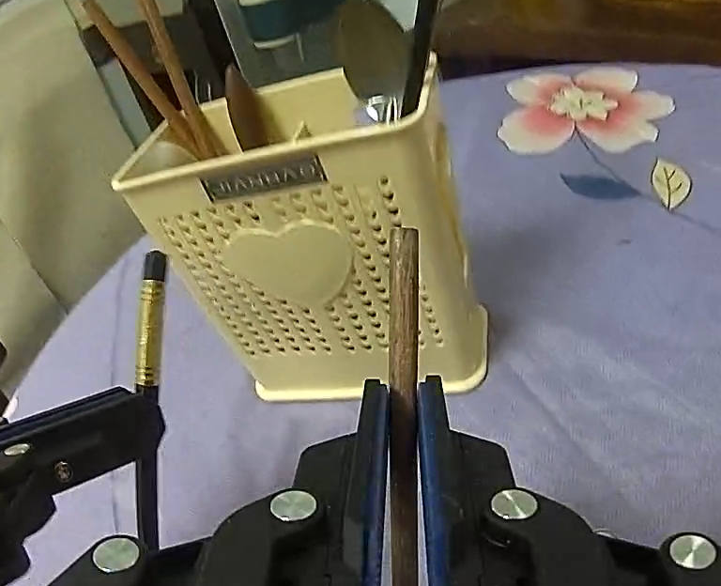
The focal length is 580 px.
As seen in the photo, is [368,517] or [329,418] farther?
[329,418]

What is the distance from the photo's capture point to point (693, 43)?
515mm

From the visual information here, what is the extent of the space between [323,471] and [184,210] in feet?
0.562

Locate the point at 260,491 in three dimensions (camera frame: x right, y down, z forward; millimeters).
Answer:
(-53, 103, 284)

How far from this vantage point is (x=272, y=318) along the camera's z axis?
28.1 cm

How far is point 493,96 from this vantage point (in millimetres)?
513

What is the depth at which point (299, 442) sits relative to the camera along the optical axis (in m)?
0.301

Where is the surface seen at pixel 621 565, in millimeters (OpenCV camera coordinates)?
(37, 40, 71)

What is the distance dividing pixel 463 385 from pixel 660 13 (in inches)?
22.96

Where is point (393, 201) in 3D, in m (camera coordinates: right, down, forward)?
(0.012, -0.034, 0.215)

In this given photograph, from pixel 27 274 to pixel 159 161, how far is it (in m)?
0.856

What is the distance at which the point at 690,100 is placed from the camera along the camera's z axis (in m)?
0.418

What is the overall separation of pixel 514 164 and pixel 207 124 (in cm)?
24.4

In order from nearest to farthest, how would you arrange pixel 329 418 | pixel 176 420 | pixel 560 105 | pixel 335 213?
pixel 335 213, pixel 329 418, pixel 176 420, pixel 560 105

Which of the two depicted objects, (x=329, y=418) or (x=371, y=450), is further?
(x=329, y=418)

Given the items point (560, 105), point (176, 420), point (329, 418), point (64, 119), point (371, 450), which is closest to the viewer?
point (371, 450)

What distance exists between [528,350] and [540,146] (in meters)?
0.206

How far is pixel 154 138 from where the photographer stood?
268mm

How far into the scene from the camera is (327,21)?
86.3 cm

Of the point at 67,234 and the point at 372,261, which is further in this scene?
the point at 67,234

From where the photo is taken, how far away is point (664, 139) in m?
0.389

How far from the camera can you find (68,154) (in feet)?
3.092

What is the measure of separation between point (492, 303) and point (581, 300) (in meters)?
0.052
